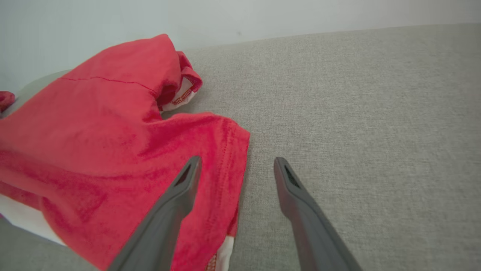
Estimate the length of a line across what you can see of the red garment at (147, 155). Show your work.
True size ≈ 13.6 cm
Endpoints: (56, 232), (199, 113)
Size in the image = √((199 − 56)² + (232 − 113)²) = 186 px
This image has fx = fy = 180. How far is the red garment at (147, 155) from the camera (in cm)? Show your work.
Depth = focal length × true size ÷ size in the image = 180 × 13.6 ÷ 186 = 13.2 cm
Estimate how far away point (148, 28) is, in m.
0.533
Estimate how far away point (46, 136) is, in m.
0.154
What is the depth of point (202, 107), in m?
0.199
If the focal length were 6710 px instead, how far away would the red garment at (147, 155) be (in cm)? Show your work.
Depth = focal length × true size ÷ size in the image = 6710 × 13.6 ÷ 186 = 490.6 cm
